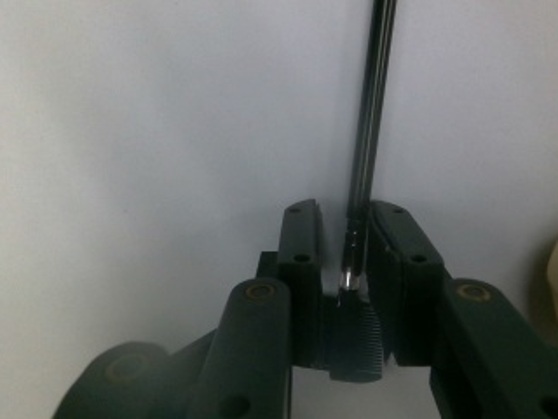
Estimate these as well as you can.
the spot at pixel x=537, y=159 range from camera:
9.9 centimetres
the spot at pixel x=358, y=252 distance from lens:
9.2 centimetres
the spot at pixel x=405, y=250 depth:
7.1 centimetres
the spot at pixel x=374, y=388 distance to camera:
11.6 centimetres
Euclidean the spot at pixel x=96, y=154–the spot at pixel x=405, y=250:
8.6 centimetres
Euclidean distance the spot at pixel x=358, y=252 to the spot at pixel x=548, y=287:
6.3 centimetres
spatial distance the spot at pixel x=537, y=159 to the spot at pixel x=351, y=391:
8.8 centimetres
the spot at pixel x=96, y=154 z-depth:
10.8 centimetres
